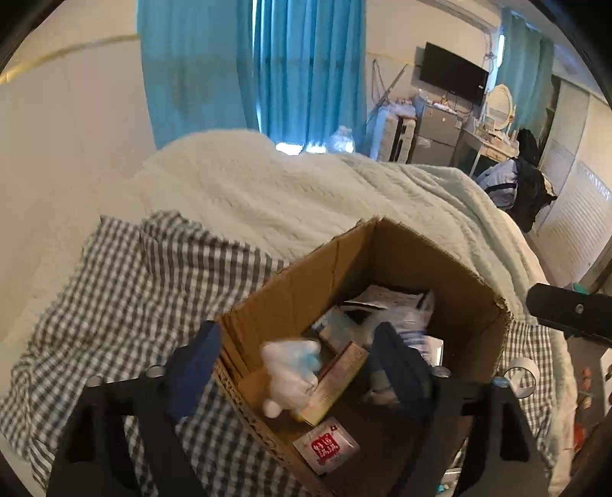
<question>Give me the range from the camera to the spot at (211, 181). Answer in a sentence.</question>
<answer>It's 50.4 centimetres away.</answer>
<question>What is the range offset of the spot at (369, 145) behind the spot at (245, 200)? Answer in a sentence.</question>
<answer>That's about 140.0 centimetres.</answer>
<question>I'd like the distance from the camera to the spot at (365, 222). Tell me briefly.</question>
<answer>Approximately 27.6 centimetres.</answer>
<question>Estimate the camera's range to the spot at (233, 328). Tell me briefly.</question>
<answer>20.4 centimetres from the camera.</answer>
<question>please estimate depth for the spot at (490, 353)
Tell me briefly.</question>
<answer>Estimated at 16.7 centimetres.</answer>
